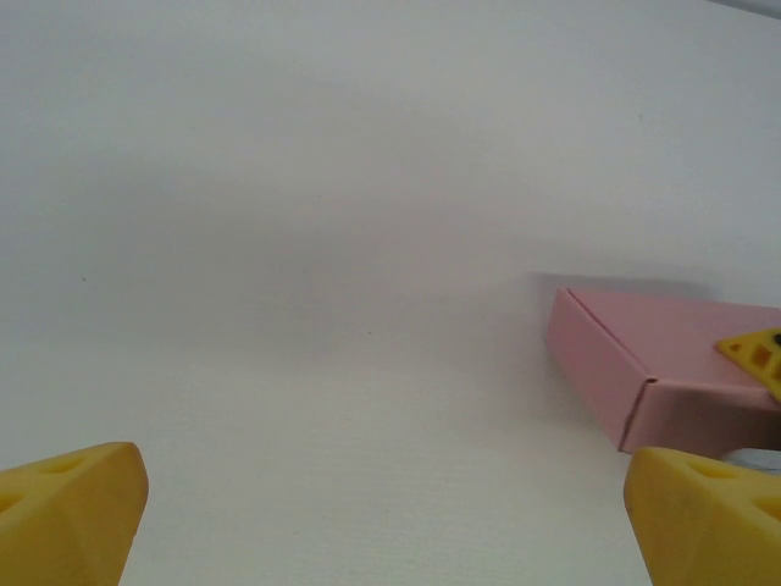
By how much, and which way, is the fine grainy texture at (305,427) off to the side of the gripper? No need to be exact.
48 mm to the left, roughly.
How far ahead of your fingertips is the fine grainy texture at (305,427), counting only the way the gripper faces? No need to be exact.
Around 133 mm forward.
